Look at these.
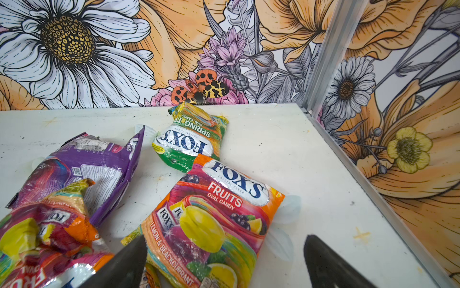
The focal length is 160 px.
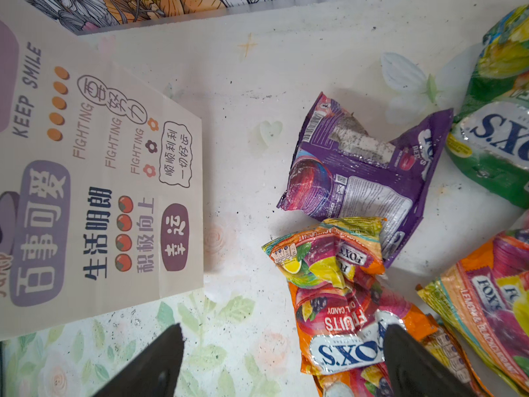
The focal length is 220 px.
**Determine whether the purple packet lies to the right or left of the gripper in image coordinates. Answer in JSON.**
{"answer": "right"}

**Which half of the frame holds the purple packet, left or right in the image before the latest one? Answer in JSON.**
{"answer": "left"}

